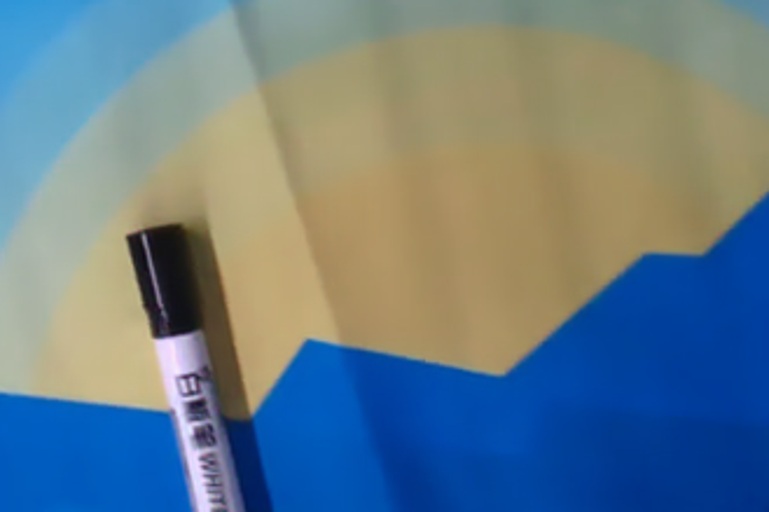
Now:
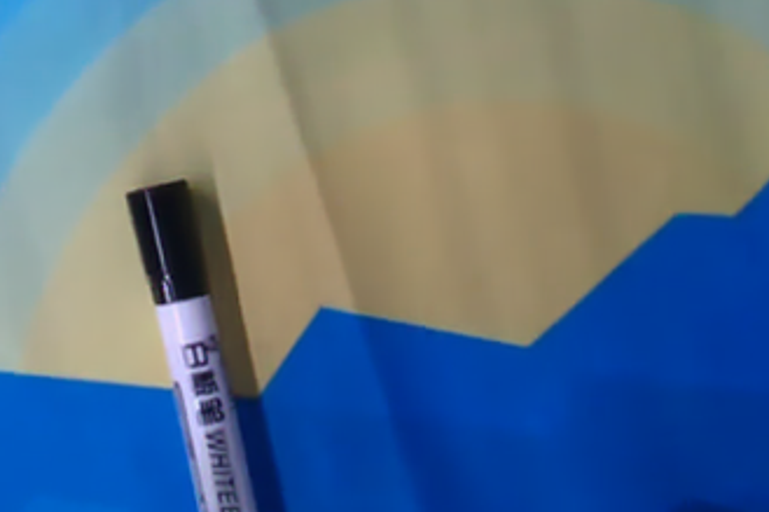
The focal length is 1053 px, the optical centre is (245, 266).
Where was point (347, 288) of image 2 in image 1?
[331, 322]
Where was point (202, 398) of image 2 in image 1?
[195, 424]
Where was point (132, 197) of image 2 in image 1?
[130, 239]
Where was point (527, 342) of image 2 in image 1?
[501, 371]
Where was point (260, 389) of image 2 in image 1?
[251, 412]
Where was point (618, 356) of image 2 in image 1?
[585, 386]
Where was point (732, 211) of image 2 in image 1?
[700, 251]
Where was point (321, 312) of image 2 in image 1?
[307, 343]
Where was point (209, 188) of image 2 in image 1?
[203, 229]
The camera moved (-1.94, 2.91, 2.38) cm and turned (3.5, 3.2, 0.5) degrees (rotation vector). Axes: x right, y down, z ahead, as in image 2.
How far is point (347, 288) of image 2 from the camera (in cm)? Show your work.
In image 1: (331, 322)
Lens distortion: small
Corrected for the turn = (331, 322) rotated by (-3.5, -3.2, -0.5) degrees = (273, 386)
Parallax in y = 386 − 288 = 98 px
Pixels from centre = 386 − 266 = 120 px
Depth = (focal length × move down − pixels from centre × move ahead) / parallax = (1053 × 2.91 − 120 × 2.38) / 98 = (3064.23 − 285.6) / 98 = 2778.63 / 98 = 28.4 cm
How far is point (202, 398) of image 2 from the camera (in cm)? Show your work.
In image 1: (195, 424)
Lens distortion: small
Corrected for the turn = (195, 424) rotated by (-3.5, -3.2, -0.5) degrees = (137, 492)
Parallax in y = 492 − 398 = 94 px
Pixels from centre = 492 − 266 = 226 px
Depth = (focal length × move down − pixels from centre × move ahead) / parallax = (1053 × 2.91 − 226 × 2.38) / 94 = (3064.23 − 537.88) / 94 = 2526.35 / 94 = 26.9 cm
